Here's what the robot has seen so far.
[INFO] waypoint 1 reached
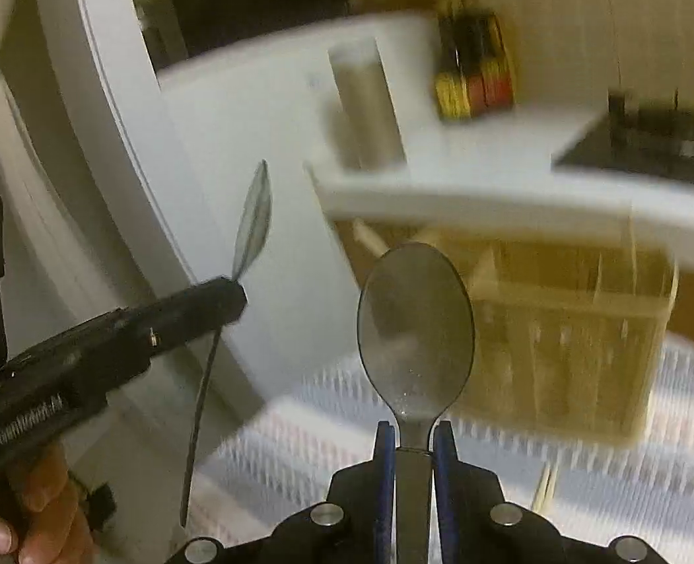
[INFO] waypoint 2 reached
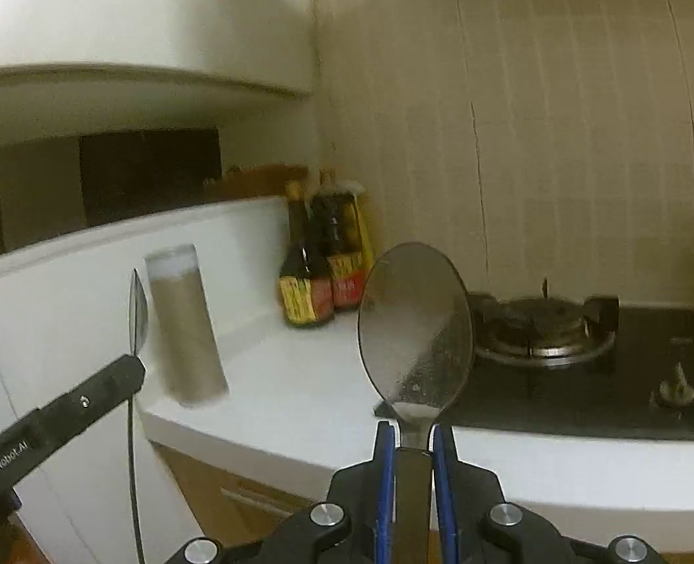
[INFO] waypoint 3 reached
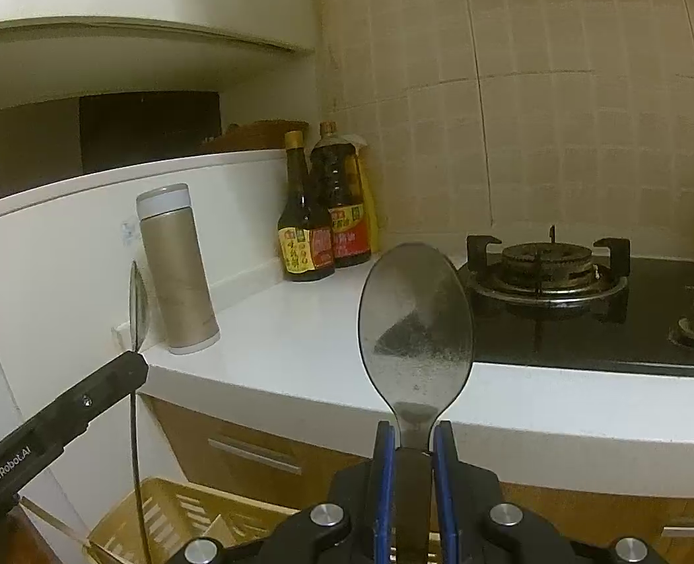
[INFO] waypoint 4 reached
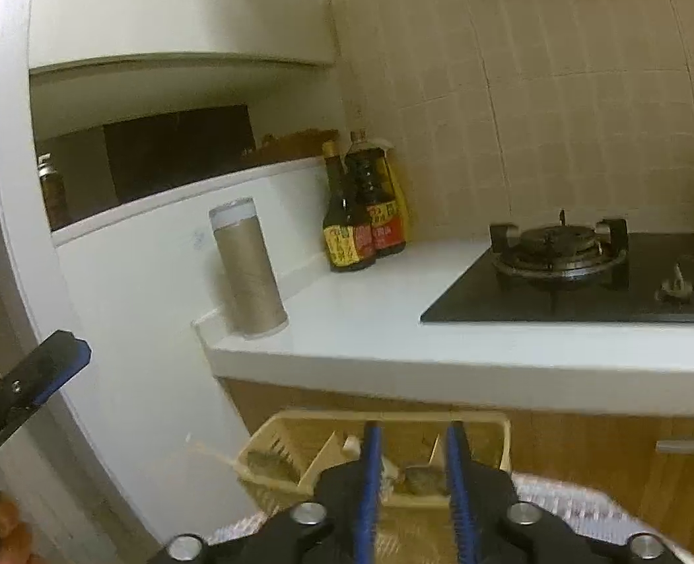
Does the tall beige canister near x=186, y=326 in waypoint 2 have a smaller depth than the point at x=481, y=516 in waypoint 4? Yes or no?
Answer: No.
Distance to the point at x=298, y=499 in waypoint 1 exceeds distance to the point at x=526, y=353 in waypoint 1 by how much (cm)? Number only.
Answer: 8.5
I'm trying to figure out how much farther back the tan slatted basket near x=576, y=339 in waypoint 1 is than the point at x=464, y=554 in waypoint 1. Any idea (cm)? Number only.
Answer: 14.4
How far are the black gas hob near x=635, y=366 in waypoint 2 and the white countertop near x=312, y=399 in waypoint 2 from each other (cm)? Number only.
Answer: 39.7
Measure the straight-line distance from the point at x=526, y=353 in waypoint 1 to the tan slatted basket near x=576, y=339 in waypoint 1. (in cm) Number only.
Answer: 3.8
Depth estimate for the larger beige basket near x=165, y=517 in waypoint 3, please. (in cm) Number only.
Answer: 19.5
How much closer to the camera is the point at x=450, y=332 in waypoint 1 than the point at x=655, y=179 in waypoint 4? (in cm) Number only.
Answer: 53.5
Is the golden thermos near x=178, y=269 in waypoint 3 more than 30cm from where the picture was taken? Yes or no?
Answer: Yes.
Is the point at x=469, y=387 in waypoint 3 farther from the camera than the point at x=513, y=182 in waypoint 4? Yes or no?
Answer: No.
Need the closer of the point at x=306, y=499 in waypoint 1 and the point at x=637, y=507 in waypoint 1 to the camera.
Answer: point at x=637, y=507 in waypoint 1
